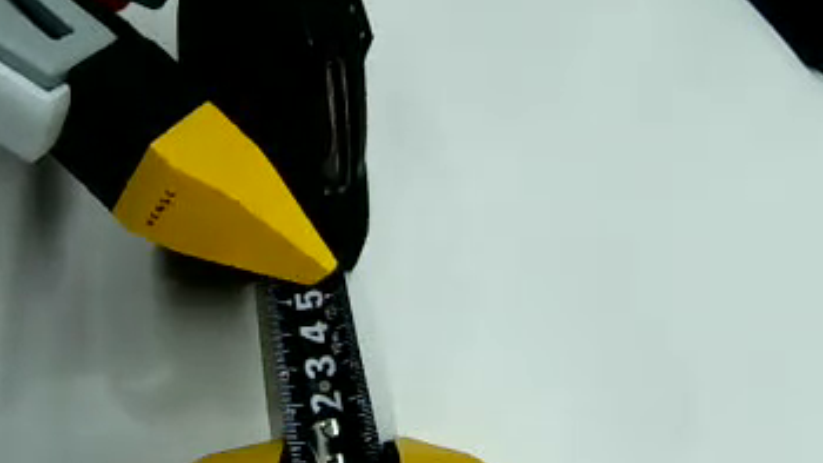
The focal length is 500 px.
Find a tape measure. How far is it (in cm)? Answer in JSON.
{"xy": [311, 339], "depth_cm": 12.1}
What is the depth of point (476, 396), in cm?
13.4
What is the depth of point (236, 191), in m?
0.106
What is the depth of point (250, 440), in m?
0.128
